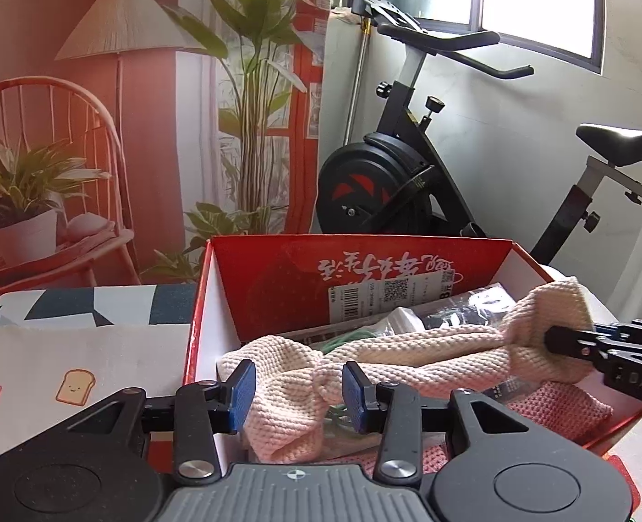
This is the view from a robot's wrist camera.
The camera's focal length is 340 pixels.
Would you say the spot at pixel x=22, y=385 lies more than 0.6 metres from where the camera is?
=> no
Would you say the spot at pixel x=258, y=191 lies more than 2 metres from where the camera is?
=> no
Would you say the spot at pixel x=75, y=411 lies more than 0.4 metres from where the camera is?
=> no
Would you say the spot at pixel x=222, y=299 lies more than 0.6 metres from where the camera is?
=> no
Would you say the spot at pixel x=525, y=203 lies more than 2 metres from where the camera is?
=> no
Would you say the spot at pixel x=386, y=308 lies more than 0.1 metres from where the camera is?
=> yes
